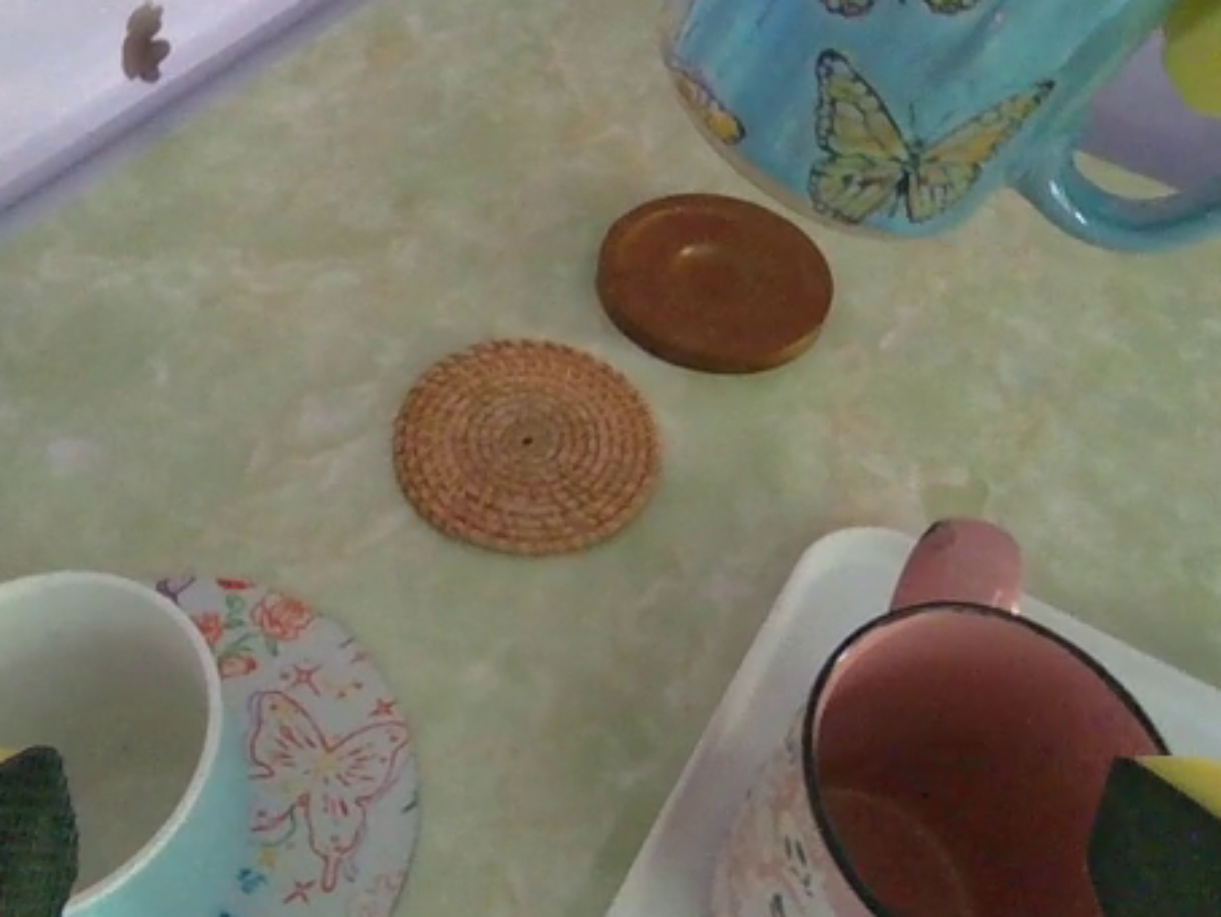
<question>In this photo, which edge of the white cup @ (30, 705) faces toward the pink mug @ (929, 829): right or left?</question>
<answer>right</answer>
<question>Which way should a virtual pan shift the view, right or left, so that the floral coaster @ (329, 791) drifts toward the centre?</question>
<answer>left</answer>
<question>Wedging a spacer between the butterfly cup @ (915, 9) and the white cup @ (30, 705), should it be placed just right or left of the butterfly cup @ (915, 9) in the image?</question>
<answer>left</answer>
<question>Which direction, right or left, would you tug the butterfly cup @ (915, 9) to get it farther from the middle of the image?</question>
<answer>right</answer>
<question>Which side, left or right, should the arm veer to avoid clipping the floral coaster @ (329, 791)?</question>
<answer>right</answer>
